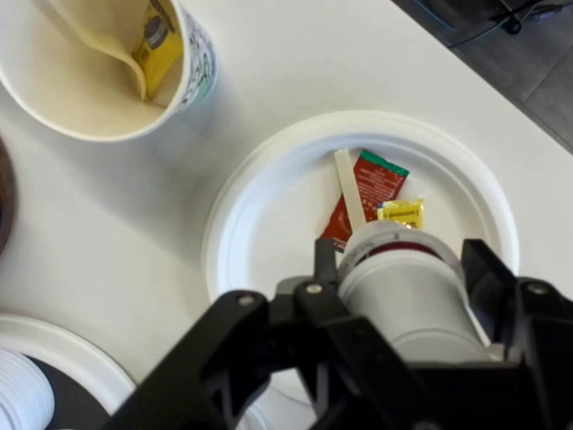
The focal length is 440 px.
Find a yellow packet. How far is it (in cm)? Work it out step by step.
Position in the image: (402, 211)
Endpoints: (376, 210), (422, 213)
Span in pixels = √((422 - 376)² + (213 - 210)²) = 46 px
Real span ≈ 3.4 cm
Distance = focal length × real span / span in pixels = 440 × 3.4 / 46 = 32.5 cm
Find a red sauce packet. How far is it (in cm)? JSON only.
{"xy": [381, 177], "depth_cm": 30.5}
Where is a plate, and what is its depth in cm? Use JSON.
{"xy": [280, 193], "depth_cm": 31.4}
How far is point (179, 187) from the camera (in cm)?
31.7
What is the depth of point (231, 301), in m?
0.115
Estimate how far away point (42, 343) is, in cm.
32.1
